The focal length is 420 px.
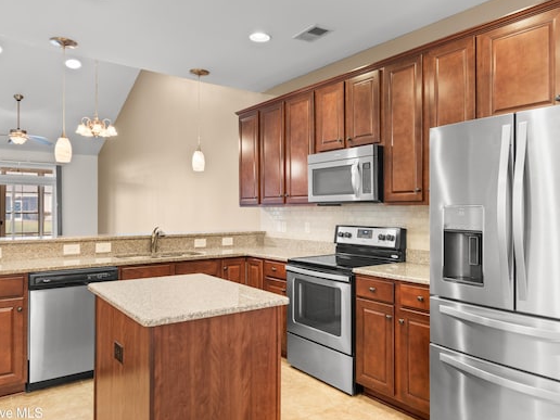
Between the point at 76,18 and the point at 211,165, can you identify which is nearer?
the point at 76,18

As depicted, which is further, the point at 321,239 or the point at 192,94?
the point at 192,94

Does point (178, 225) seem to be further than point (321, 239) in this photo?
Yes

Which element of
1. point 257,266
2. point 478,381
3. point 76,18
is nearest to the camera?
point 478,381

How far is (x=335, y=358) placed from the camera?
3.10 metres

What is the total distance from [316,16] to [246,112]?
1789 mm

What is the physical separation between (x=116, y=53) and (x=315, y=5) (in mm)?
1883

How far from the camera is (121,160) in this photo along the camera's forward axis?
8.47 metres

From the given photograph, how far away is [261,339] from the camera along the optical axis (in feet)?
6.06

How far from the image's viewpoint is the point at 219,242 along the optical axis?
4.77 meters

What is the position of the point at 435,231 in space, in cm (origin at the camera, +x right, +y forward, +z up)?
(87, 230, -12)

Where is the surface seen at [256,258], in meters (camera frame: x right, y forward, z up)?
(-0.23, 4.09, -0.48)

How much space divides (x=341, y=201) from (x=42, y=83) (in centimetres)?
591

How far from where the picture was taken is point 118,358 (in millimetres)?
1863

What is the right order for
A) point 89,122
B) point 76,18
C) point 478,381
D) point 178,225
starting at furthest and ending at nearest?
point 178,225, point 89,122, point 76,18, point 478,381

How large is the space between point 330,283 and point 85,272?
192 cm

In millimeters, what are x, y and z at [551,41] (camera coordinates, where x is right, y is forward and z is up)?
(1433, 2144, 887)

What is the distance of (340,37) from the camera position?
3.36 m

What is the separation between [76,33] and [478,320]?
11.2 feet

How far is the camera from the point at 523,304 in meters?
1.89

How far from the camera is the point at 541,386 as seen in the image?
1820mm

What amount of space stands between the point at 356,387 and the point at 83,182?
8221 millimetres

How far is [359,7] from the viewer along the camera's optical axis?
9.28 ft
